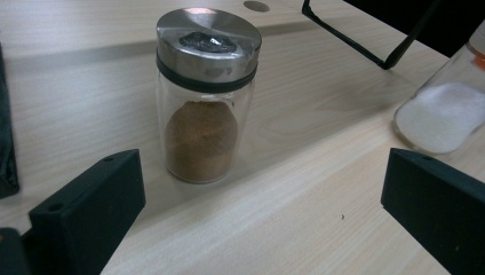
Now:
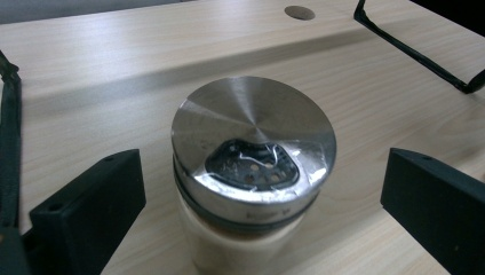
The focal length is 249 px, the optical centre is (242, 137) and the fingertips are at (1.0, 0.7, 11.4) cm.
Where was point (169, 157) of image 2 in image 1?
[148, 104]
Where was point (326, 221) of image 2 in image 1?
[274, 147]
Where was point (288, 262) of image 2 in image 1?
[244, 172]
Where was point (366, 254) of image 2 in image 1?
[304, 168]
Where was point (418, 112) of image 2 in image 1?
[348, 80]
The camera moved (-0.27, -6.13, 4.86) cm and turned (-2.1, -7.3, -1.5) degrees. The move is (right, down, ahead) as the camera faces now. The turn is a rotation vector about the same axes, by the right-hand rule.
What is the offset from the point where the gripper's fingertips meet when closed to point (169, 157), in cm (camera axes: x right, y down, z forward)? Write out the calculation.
Match in image 1: (148, 104)
Lens distortion: small
Without the rotation = (148, 104) rotated by (2.1, 7.3, 1.5) degrees = (183, 94)
Parallax in y = 94 − 157 = -63 px
Pixels from centre = 94 − 137 = -43 px
Depth = (focal length × move down − pixels from centre × move ahead) / parallax = (249 × (-6.13) − (-43) × 4.86) / (-63) = (-1526.37 − (-208.98)) / (-63) = -1317.39 / (-63) = 20.9 cm
Right of the camera = (x − centre x) × depth / focal length = (169 − 242) × 20.9 / 249 = -6.1 cm
Down from the camera = (y − centre y) × depth / focal length = (157 − 137) × 20.9 / 249 = 1.7 cm
From the fingertips = (right, down, depth) − fingertips = (-6.1, 1.7, 20.9) − (1.0, 0.7, 11.4) = (-7.1, 1.0, 9.5) cm
Would closing now pinch that exact spot? no
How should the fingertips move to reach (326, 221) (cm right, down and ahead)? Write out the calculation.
Match in image 1: (274, 147)
Lens distortion: small
Without the rotation = (274, 147) rotated by (2.1, 7.3, 1.5) degrees = (307, 139)
Parallax in y = 139 − 221 = -82 px
Pixels from centre = 139 − 137 = 2 px
Depth = (focal length × move down − pixels from centre × move ahead) / parallax = (249 × (-6.13) − 2 × 4.86) / (-82) = (-1526.37 − 9.72) / (-82) = -1536.09 / (-82) = 18.7 cm
Right of the camera = (x − centre x) × depth / focal length = (326 − 242) × 18.7 / 249 = 6.3 cm
Down from the camera = (y − centre y) × depth / focal length = (221 − 137) × 18.7 / 249 = 6.3 cm
From the fingertips = (right, down, depth) − fingertips = (6.3, 6.3, 18.7) − (1.0, 0.7, 11.4) = (5.3, 5.6, 7.3) cm
Would closing now pinch that exact spot? no
